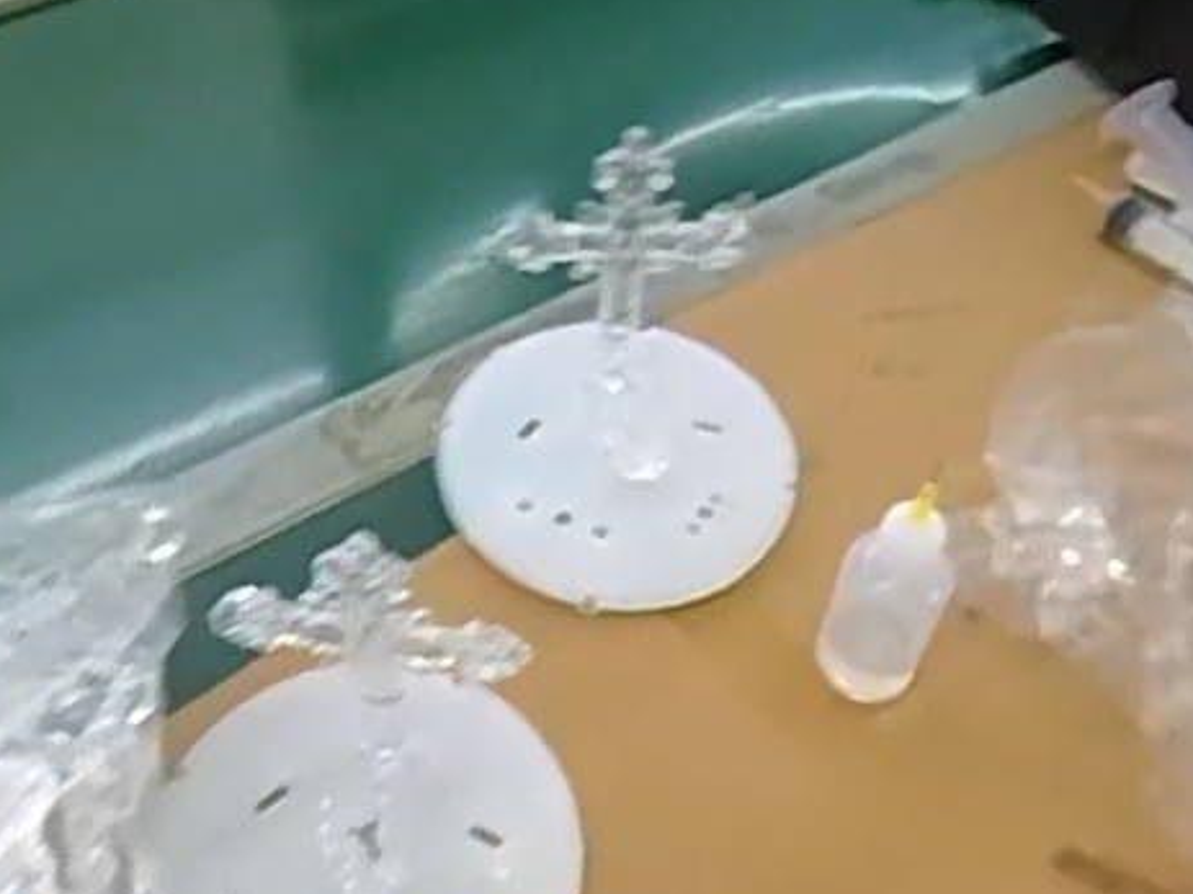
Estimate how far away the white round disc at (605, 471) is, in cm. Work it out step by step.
Edge pixels: (434, 466), (798, 466)
Real size ≈ 13.4 cm
Size in the image = 798 − 434 = 364 px
Focal length ≈ 1470 px
Depth = focal length × real size ÷ size in the image = 1470 × 13.4 ÷ 364 = 54.1 cm
